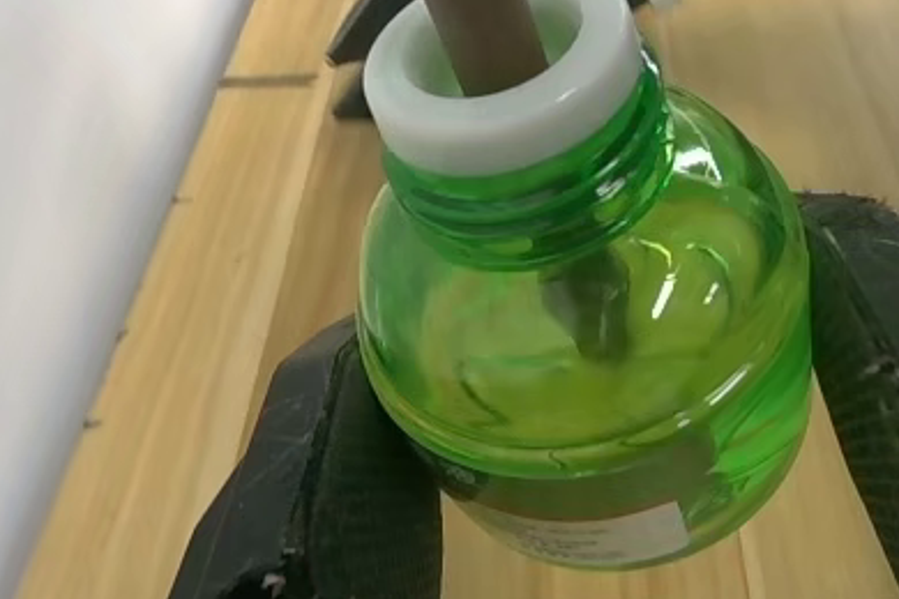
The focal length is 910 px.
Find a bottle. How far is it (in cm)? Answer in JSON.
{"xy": [584, 330], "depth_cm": 7.4}
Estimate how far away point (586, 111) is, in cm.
6.6
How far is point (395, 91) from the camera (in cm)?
7.1
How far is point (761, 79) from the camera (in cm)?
34.6
